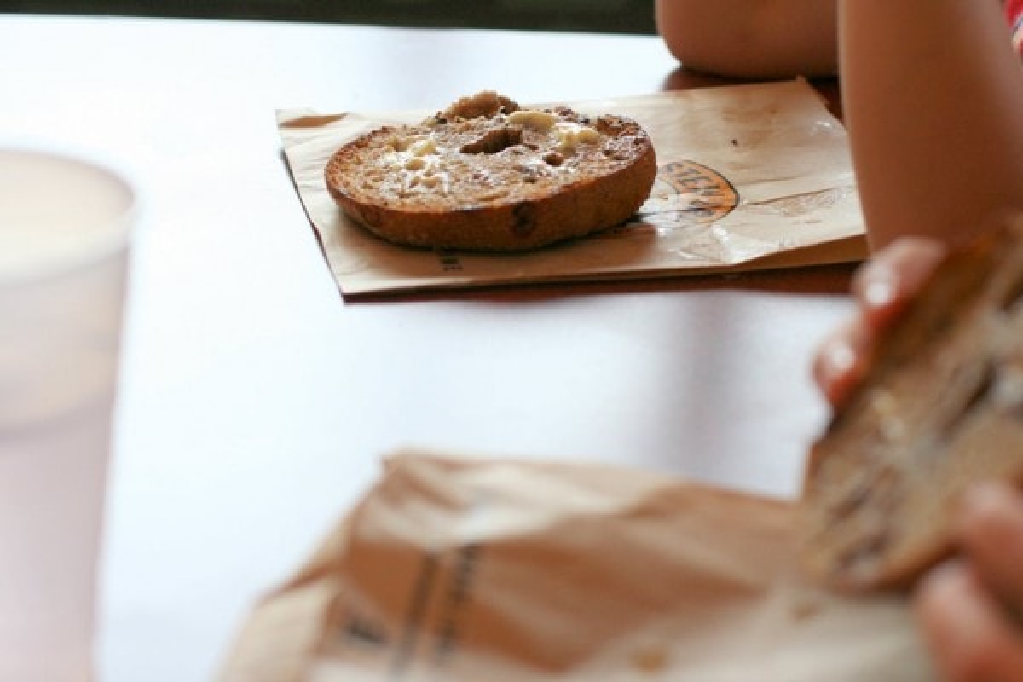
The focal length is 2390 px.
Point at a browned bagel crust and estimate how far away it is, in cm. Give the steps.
Position in the image: (495, 178)
Opposite edges: (328, 184), (655, 167)
Size in the image = sqrt((655 - 328)**2 + (184 - 167)**2) = 327 px
True size ~ 10.5 cm
Distance = focal length * true size / size in the image = 2390 * 10.5 / 327 = 76.7 cm
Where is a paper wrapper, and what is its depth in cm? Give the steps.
Position in the image: (687, 219)
Opposite edges: (314, 224), (851, 178)
Size in the image = sqrt((851 - 314)**2 + (224 - 178)**2) = 539 px
True size ~ 17.6 cm
Distance = focal length * true size / size in the image = 2390 * 17.6 / 539 = 78.0 cm
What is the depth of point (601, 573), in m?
0.54
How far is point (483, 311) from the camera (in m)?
0.70
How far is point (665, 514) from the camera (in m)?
0.55
